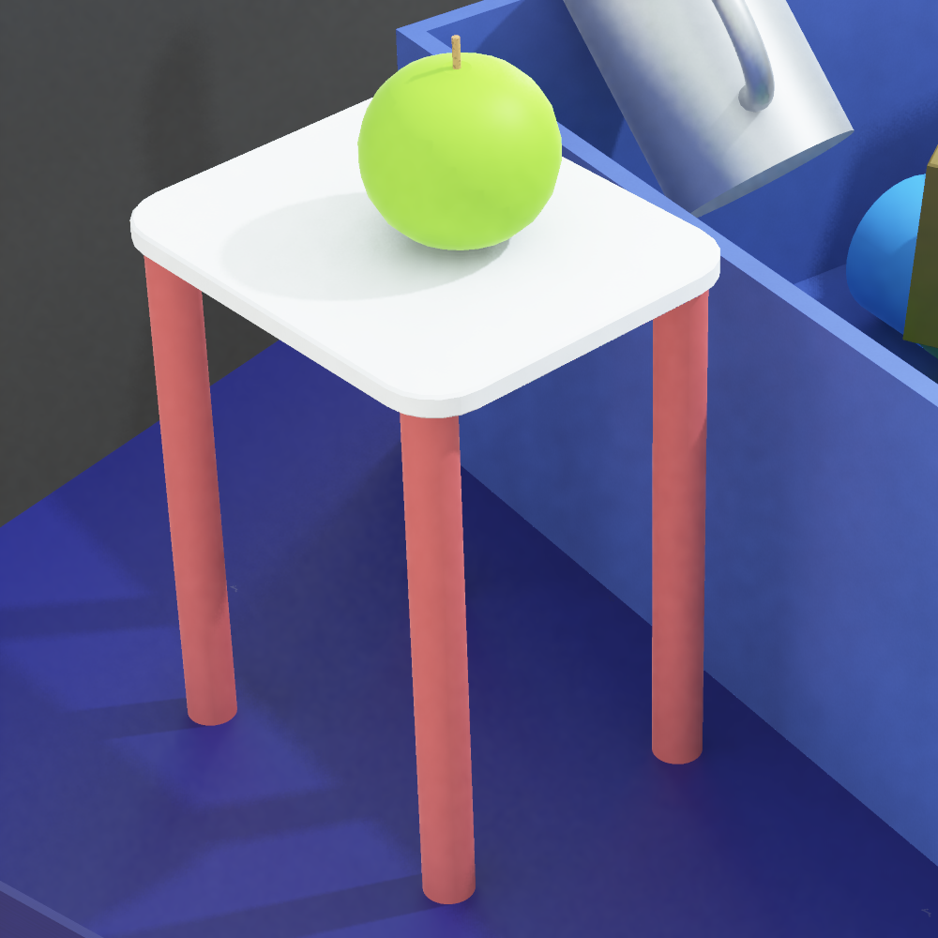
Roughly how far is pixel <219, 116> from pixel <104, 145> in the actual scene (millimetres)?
77
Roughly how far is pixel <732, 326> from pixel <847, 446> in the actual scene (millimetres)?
61
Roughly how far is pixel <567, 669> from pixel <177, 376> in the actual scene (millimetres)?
189
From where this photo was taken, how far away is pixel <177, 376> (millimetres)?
1091
